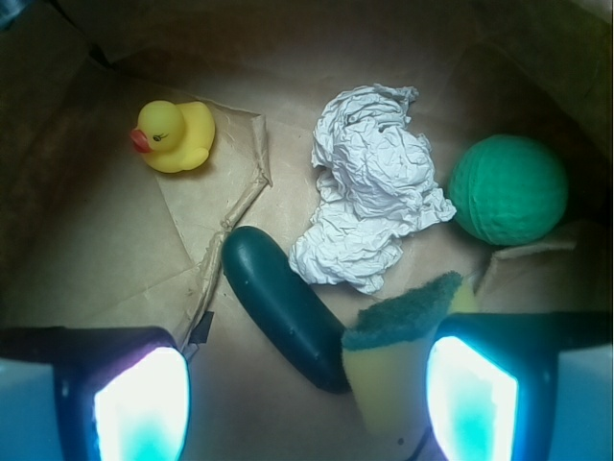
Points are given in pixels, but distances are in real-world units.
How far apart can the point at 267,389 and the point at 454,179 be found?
110 millimetres

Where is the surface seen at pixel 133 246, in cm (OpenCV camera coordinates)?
(-7.0, 0.5, 13.8)

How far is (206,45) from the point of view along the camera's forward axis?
0.136 metres

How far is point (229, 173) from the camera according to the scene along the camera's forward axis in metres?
0.141

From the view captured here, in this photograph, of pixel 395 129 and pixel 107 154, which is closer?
pixel 395 129

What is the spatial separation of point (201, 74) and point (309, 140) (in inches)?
2.36

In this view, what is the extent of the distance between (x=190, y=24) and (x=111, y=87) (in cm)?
5.5

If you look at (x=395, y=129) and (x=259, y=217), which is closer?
(x=395, y=129)

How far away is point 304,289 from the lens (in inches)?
4.75

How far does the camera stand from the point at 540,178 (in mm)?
99

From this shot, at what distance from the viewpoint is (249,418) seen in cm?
12.5

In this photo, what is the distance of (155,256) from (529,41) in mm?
155

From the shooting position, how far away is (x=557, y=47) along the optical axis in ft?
0.262

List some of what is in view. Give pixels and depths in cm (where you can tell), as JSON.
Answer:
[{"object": "plastic pickle", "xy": [287, 304], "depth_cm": 11.6}, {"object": "green ball", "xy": [508, 190], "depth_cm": 10.1}, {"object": "crumpled white paper", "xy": [368, 188], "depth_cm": 10.7}, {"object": "sponge", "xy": [403, 351]}, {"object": "yellow rubber duck", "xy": [176, 137], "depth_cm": 12.5}]

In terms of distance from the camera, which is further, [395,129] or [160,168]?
[160,168]

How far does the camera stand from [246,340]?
130mm

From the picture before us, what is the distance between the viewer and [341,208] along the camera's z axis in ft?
0.408

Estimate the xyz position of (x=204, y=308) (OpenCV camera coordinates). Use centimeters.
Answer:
(-3.7, 3.1, 13.2)
